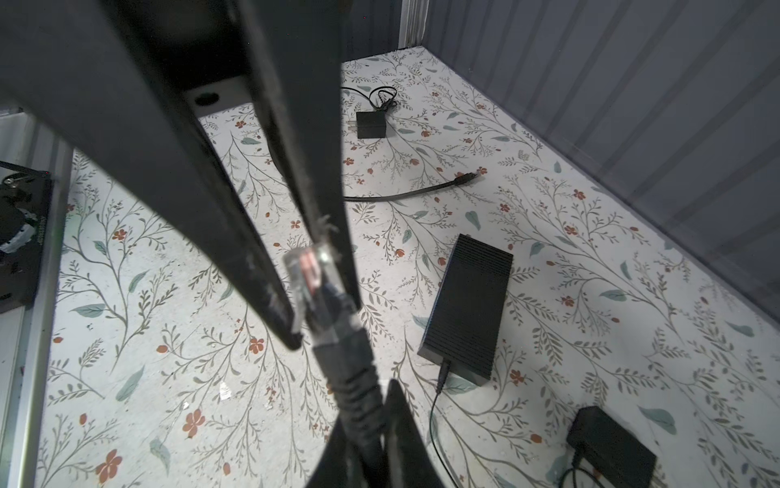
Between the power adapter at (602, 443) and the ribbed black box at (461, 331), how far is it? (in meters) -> 0.13 metres
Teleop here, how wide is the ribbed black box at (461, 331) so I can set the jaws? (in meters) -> 0.07 metres
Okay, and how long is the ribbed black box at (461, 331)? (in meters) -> 0.14 metres
